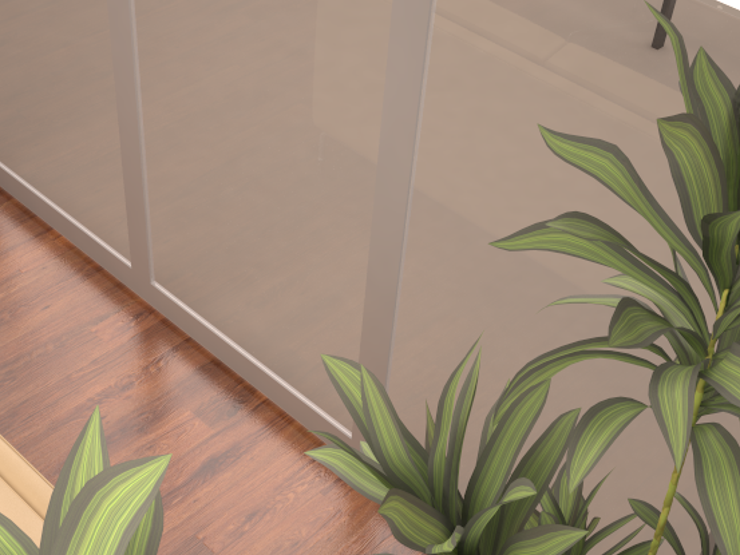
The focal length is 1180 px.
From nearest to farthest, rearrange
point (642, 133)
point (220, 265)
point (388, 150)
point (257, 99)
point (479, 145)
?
1. point (642, 133)
2. point (479, 145)
3. point (388, 150)
4. point (257, 99)
5. point (220, 265)

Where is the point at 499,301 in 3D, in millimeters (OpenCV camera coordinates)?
(292, 56, 2697)

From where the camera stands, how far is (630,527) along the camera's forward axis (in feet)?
8.95

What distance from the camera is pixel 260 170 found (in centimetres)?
313

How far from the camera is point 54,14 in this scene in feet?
11.5

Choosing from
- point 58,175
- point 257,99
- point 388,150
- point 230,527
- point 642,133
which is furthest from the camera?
point 58,175

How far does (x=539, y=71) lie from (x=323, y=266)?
3.25ft

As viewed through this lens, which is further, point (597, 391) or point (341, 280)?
point (341, 280)

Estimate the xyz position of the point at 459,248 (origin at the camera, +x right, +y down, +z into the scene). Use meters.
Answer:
(0.20, -0.07, 2.71)

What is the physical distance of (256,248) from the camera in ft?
10.9

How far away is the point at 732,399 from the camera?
1.43 m

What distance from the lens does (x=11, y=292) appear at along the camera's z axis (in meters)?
3.95

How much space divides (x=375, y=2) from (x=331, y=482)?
4.86ft

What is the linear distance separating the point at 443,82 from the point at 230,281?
1208 mm

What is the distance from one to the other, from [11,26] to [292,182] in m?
1.28

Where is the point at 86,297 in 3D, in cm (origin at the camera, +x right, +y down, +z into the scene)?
(-96, 7, 396)

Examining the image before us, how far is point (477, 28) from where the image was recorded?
2.38 m

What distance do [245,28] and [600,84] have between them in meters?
1.02

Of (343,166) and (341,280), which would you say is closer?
(343,166)

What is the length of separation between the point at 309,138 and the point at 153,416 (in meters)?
1.13

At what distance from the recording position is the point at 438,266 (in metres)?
2.79

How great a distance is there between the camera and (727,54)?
2.03 meters

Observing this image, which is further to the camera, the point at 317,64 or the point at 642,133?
the point at 317,64
